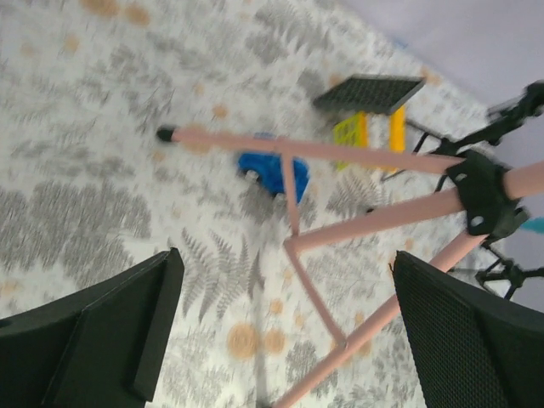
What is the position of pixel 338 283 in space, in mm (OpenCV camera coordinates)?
(93, 110, 500)

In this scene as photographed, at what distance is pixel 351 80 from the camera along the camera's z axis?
0.604 meters

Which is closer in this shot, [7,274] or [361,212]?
[7,274]

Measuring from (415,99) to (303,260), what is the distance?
0.456 meters

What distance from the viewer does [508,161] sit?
89.0 cm

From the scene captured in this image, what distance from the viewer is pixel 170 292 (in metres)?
0.135

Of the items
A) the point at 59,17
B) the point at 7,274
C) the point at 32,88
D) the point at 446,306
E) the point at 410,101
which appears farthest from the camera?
the point at 410,101

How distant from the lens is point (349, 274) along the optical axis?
1.691ft

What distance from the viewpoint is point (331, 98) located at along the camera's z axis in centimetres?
55.3

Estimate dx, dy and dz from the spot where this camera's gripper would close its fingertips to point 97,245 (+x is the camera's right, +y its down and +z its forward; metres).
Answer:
(-0.171, 0.019, 0.204)

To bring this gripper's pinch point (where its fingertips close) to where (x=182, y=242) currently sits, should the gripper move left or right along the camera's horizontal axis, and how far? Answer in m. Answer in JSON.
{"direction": "left", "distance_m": 0.101}

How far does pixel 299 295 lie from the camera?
460 millimetres

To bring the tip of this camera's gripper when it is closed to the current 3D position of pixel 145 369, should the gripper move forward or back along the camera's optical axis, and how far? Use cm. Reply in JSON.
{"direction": "back", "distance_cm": 3.6}

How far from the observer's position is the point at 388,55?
713 millimetres

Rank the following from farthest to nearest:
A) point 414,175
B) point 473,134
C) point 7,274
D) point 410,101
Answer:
point 410,101
point 414,175
point 473,134
point 7,274

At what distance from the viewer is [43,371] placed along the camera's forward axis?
6.8 centimetres

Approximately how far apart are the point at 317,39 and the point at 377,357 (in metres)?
0.507

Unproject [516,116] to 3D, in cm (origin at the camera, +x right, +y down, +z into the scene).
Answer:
(34.7, -12.4, 49.8)

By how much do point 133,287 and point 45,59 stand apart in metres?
0.363

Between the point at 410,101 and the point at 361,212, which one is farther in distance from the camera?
the point at 410,101

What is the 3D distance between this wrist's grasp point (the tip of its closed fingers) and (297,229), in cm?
25.1

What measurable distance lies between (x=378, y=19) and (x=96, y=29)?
522mm

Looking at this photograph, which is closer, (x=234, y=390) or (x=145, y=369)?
(x=145, y=369)

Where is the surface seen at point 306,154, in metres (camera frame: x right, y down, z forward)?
(0.029, -0.041, 0.305)

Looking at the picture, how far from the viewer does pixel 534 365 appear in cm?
5.9

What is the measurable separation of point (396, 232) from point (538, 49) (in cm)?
53.0

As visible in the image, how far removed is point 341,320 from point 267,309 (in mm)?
117
